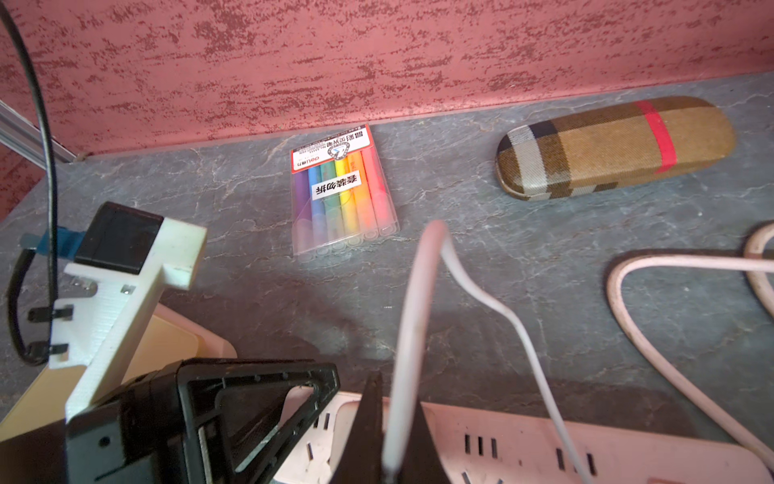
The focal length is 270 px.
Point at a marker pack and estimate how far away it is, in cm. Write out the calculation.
Location: (343, 188)
Endpoints: (292, 207), (384, 178)
Size in pixels = √((384 − 292)² + (207 − 178)²) = 96 px
Actual size ≈ 9.4 cm
Distance from the camera = focal length × actual size / size in pixels = 270 × 9.4 / 96 = 26.4 cm
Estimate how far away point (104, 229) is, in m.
0.128
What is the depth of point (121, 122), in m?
0.417
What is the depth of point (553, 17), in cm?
25.2
